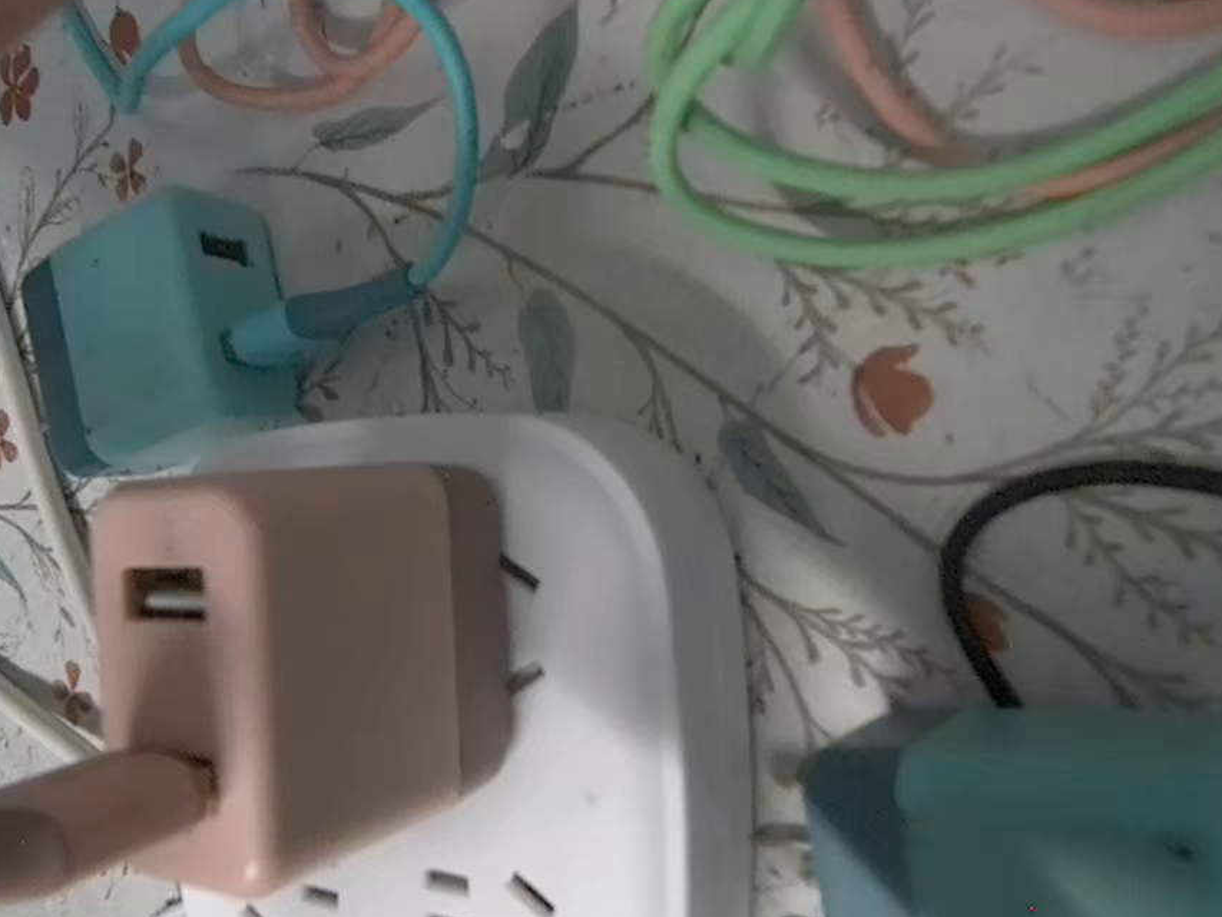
What's the as-the-crow-flies distance from the plug at x=295, y=595 to the white rounded plastic socket block at x=553, y=911? I need it in centimeters. Digits only. 6.2
How wide must the gripper open to fit around the plug at x=295, y=595? I need it in centimeters. Digits only. 5.0
